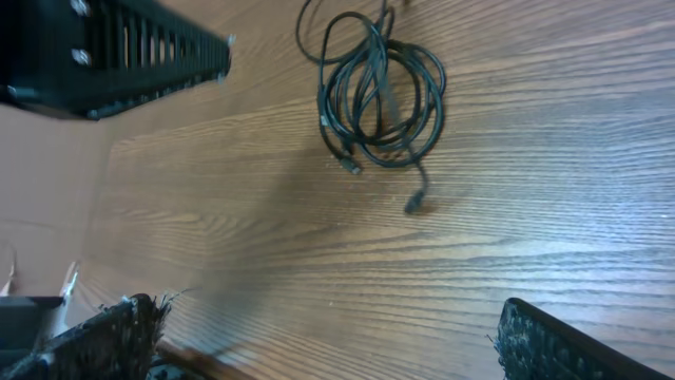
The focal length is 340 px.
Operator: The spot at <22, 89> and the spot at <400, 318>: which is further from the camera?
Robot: The spot at <400, 318>.
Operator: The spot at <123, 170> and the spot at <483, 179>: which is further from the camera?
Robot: The spot at <123, 170>.
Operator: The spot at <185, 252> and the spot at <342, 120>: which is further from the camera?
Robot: The spot at <185, 252>.
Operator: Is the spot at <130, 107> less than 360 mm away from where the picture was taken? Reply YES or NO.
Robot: YES.
